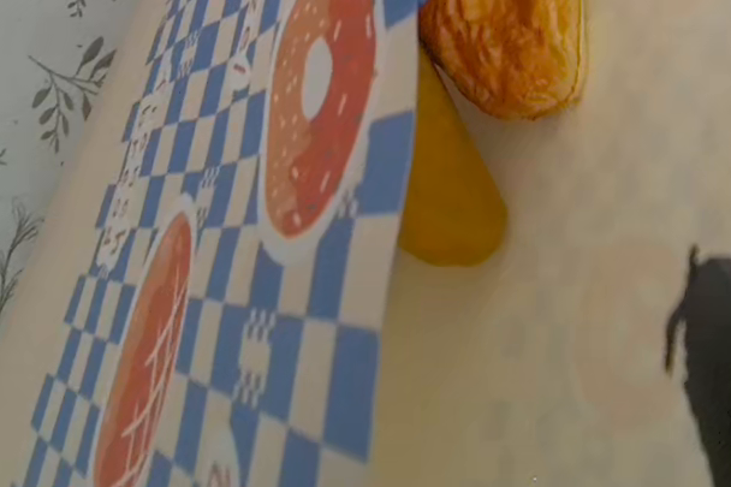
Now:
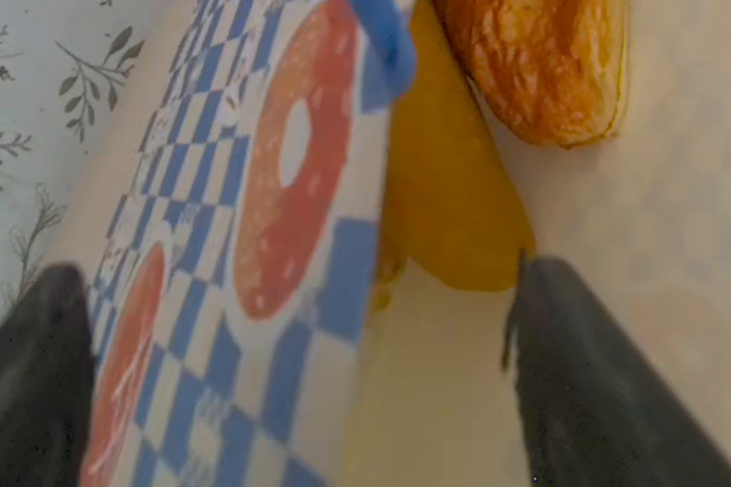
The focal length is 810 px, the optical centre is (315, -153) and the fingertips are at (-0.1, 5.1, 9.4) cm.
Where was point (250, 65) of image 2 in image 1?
[256, 30]
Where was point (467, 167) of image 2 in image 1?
[441, 140]
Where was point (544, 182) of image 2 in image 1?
[511, 155]
